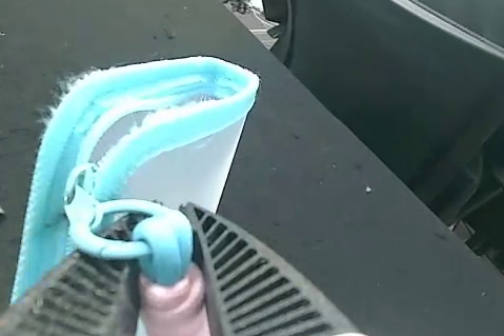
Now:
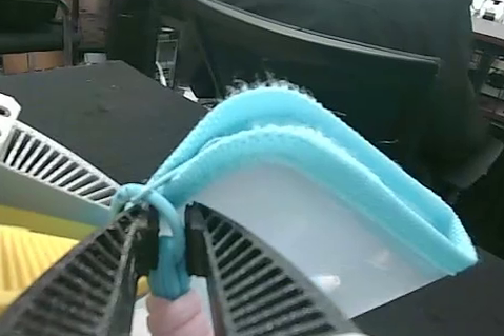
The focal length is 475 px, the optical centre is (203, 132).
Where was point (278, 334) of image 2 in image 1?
on the gripper
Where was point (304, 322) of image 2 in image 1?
on the gripper
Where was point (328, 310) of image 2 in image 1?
on the gripper
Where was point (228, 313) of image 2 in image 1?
on the gripper
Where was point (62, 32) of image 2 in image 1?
out of view
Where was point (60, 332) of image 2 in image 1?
on the gripper
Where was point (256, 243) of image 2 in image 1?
on the gripper
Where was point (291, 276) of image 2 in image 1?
on the gripper
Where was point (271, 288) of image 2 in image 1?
on the gripper
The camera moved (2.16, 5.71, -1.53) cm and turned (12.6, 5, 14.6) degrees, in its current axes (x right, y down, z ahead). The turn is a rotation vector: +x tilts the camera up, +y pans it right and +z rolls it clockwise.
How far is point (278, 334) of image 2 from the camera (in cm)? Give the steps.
Same point in image 1: it moves with the camera, so can't triangulate
Estimated depth ≈ 8.6 cm
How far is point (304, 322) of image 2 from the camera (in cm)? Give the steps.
Same point in image 1: it moves with the camera, so can't triangulate
Estimated depth ≈ 8.8 cm
